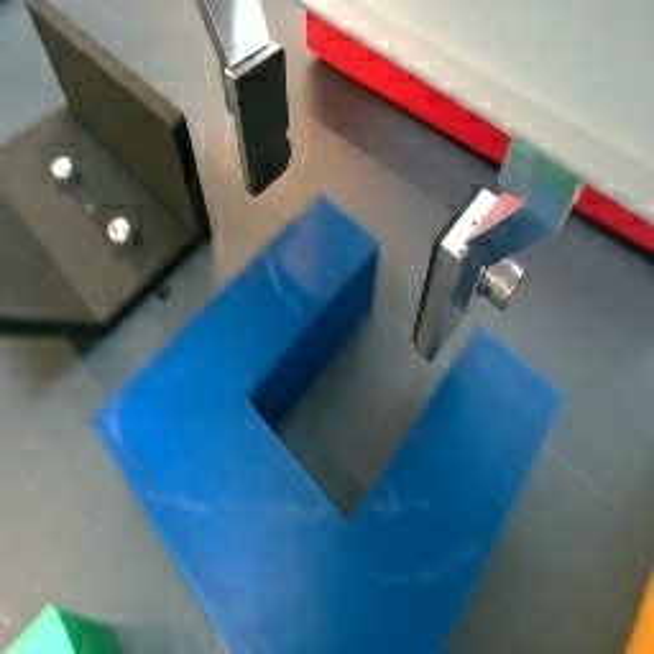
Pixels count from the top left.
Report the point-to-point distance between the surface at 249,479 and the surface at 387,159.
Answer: The direct distance between the surface at 249,479 and the surface at 387,159 works out to 15.3 cm.
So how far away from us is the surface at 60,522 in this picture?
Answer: The distance between the lens and the surface at 60,522 is 13.2 cm.
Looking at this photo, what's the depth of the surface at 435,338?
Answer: The surface at 435,338 has a depth from the camera of 12.0 cm.
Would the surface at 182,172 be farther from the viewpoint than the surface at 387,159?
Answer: no
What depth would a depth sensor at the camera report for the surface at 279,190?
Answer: Along the camera's viewing axis, the surface at 279,190 is 20.2 cm out.
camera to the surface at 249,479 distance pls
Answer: From the lens, the surface at 249,479 is about 10.7 cm away.
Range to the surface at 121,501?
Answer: From the lens, the surface at 121,501 is about 13.5 cm away.
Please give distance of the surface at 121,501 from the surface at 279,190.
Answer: Taking depth into account, the surface at 121,501 and the surface at 279,190 are 12.7 cm apart.
